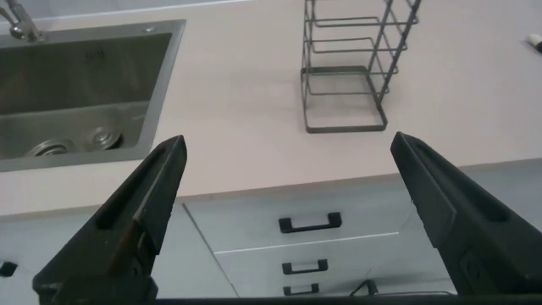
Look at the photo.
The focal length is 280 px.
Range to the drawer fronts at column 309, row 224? Roughly 45.7 cm from the viewpoint.
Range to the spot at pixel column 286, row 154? Roughly 34.6 cm from the viewpoint.
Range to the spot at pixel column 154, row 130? Roughly 38.8 cm from the viewpoint.
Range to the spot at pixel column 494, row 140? Roughly 35.5 cm from the viewpoint.
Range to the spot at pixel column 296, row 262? Roughly 62.4 cm from the viewpoint.
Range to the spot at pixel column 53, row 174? Roughly 34.7 cm from the viewpoint.
